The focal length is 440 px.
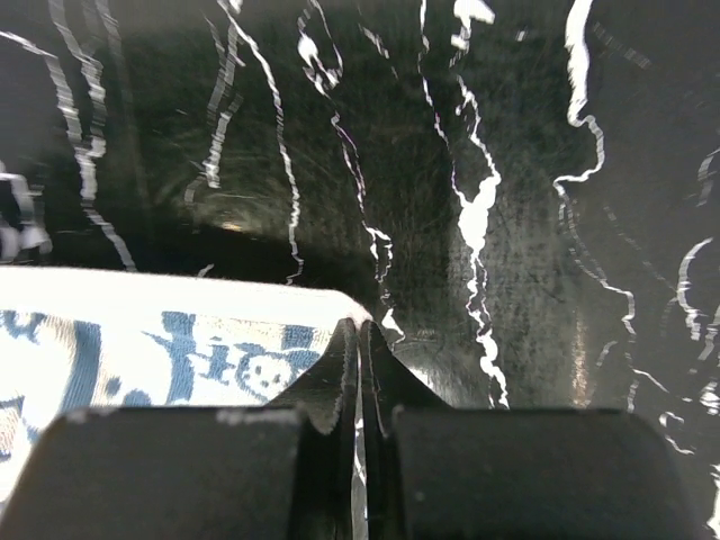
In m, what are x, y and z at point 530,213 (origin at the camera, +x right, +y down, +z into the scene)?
(0.062, -0.023, 0.164)

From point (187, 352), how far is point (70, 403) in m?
0.06

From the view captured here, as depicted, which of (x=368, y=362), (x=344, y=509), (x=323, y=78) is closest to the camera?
(x=344, y=509)

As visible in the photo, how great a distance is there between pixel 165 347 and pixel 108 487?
0.17 meters

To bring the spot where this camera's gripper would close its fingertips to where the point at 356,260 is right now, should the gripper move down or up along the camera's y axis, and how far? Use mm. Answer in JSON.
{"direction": "up", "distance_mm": 25}

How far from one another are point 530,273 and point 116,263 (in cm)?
16.4

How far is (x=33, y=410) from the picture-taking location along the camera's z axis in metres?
0.19

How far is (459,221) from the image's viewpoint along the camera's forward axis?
6.52 inches

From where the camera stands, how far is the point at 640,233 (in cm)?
16.4

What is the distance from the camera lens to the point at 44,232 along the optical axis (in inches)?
6.84

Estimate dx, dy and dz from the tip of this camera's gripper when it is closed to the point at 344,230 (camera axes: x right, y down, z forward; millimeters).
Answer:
(-6, -36, 19)

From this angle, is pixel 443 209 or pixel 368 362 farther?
pixel 443 209

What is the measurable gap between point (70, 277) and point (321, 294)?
102 mm

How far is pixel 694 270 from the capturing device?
0.17 meters

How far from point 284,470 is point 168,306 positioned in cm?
16.1

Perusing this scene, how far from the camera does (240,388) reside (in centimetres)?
18.4

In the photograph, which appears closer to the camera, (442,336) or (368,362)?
(368,362)

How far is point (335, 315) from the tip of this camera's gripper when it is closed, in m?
0.01

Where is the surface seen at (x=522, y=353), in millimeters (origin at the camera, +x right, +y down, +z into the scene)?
(64, 32, 178)

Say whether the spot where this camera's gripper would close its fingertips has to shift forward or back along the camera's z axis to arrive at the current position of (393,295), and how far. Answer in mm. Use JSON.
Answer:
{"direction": "forward", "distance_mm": 25}

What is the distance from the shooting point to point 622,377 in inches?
7.02

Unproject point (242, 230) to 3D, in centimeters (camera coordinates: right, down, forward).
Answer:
(-4.7, -1.7, 17.0)

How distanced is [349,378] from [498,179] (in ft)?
0.33

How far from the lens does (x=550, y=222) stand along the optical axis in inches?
6.46

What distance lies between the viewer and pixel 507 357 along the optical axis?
0.18m

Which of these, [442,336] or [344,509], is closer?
[344,509]

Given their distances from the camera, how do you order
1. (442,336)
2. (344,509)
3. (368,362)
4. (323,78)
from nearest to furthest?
(344,509), (368,362), (323,78), (442,336)
